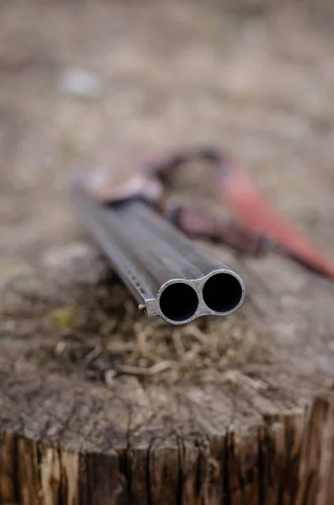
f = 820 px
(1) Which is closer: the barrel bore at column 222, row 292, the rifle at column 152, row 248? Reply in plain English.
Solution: The barrel bore, by the look of it.
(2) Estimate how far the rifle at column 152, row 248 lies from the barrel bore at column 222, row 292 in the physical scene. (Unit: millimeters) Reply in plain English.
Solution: Roughly 74 mm in a straight line.
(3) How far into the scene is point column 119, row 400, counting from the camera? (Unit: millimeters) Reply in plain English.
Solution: The camera is 468 mm from point column 119, row 400.
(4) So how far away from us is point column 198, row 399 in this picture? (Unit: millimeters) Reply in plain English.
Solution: Maybe 470 mm.
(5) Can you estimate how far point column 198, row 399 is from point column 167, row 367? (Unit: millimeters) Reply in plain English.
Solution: Estimated: 35 mm.
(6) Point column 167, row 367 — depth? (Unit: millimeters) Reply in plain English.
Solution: 496 mm.
